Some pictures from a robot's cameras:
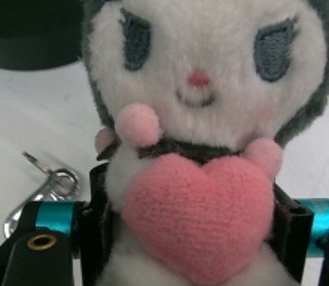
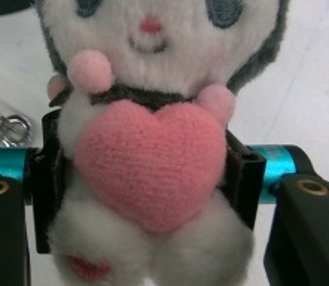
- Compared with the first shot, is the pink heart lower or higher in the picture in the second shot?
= higher
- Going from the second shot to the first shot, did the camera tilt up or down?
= up
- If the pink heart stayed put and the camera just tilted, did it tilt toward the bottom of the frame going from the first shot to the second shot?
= yes
